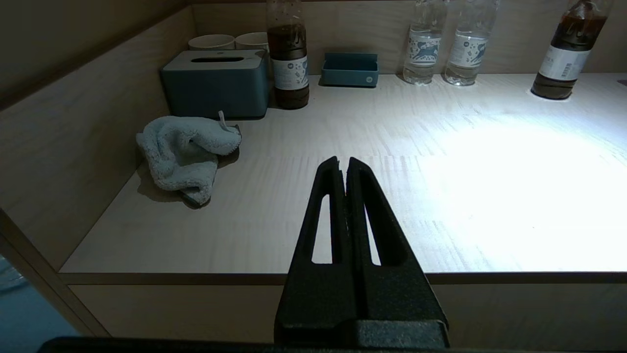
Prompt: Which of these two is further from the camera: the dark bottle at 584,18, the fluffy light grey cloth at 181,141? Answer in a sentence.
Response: Between the dark bottle at 584,18 and the fluffy light grey cloth at 181,141, the greater distance from the camera belongs to the dark bottle.

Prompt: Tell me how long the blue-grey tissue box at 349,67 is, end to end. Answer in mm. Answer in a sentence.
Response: The actual length of the blue-grey tissue box at 349,67 is close to 117 mm.

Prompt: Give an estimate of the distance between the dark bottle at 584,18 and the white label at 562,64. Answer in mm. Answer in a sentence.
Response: The distance separating the dark bottle at 584,18 and the white label at 562,64 is roughly 72 mm.

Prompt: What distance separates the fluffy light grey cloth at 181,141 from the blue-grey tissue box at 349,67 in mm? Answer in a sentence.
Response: Going straight from the fluffy light grey cloth at 181,141 to the blue-grey tissue box at 349,67 covers 401 mm.

